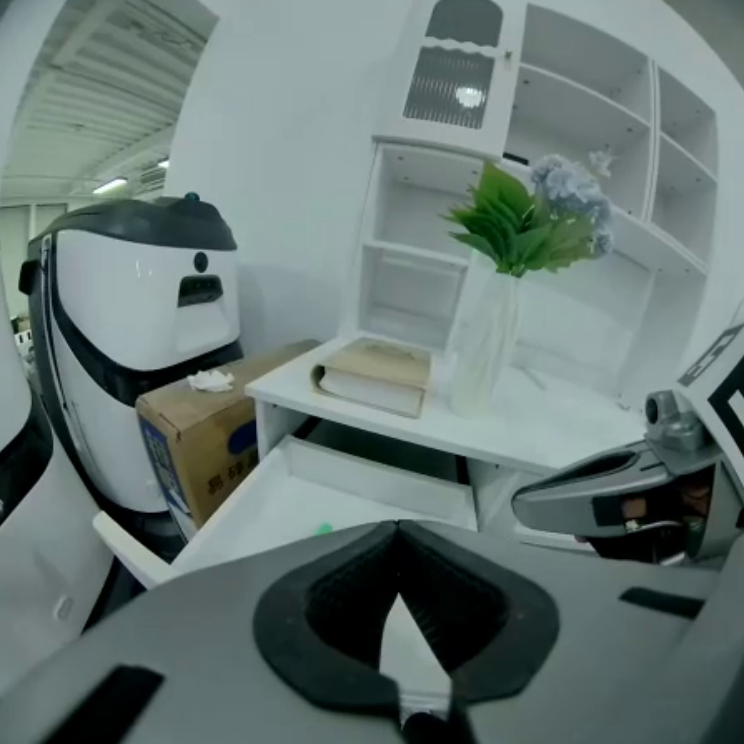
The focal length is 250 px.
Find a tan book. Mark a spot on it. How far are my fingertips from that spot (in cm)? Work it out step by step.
Where the fingertips would meet: pixel (405, 518), depth ≈ 11.0 cm
Tan book: pixel (380, 375), depth ≈ 33.2 cm
Forward = object depth − fingertip depth = 33.2 − 11.0 = 22.2 cm
Right of the fingertips ≈ -1.8 cm
Down from the fingertips ≈ -9.1 cm
Distance = √(forward² + right² + down²) = √(22.2² + (-1.8)² + (-9.1)²) = 24.1 cm
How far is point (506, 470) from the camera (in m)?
0.336
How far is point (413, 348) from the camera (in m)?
0.502
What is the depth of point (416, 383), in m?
0.328
